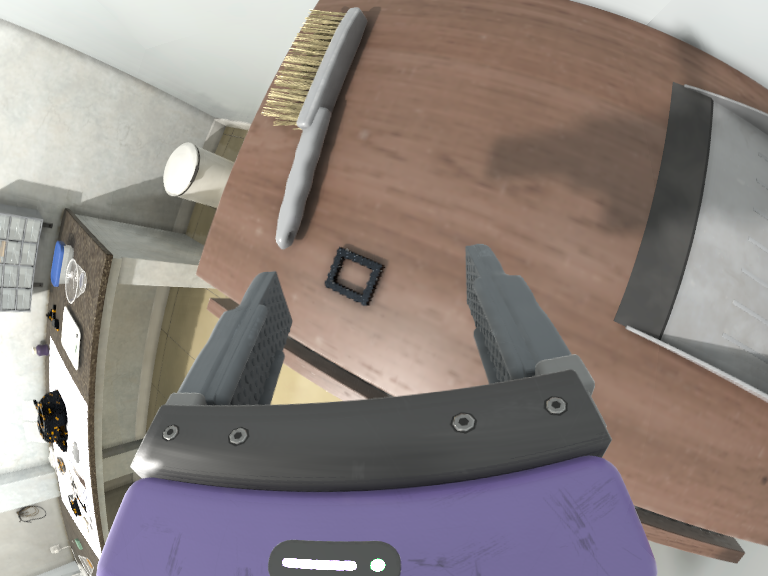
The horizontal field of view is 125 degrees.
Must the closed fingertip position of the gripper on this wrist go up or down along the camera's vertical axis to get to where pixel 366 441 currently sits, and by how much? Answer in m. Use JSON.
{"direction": "down", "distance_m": 0.028}

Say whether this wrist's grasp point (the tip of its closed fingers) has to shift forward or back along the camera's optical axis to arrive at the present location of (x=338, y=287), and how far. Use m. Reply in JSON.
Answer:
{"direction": "forward", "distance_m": 0.167}

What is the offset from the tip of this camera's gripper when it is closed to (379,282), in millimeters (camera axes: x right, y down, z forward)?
(1, -4, 162)

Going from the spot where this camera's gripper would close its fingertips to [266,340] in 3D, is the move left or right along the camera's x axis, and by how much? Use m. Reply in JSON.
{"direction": "left", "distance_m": 0.040}

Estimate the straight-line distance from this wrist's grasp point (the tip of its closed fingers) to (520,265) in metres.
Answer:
0.166

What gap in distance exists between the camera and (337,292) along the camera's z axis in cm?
33.0

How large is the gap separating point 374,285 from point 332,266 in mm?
45

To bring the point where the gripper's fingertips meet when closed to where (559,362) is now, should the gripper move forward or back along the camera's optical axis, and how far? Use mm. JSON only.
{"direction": "back", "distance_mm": 76}

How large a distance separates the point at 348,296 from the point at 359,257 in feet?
0.120

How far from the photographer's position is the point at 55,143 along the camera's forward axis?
0.915m

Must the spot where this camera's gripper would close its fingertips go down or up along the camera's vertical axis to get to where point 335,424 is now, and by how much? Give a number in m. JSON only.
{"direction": "down", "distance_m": 0.027}

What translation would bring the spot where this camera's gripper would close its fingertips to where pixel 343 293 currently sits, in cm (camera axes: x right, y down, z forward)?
(-3.2, 0.6, 16.5)

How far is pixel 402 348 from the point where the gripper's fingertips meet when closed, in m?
0.162

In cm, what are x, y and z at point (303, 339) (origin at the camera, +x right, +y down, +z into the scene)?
(-8.0, 5.1, 34.2)

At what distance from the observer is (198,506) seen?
1.84 inches

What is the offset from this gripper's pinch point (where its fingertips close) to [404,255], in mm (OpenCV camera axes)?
(23, -27, 154)

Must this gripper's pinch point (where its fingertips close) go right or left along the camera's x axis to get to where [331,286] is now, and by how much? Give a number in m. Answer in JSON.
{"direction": "left", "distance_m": 0.044}

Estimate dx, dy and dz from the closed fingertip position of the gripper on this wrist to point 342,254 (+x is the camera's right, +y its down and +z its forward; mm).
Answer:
(-33, -30, 167)

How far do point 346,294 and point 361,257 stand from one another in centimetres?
3.6

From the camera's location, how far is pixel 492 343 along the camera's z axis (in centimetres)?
11.3
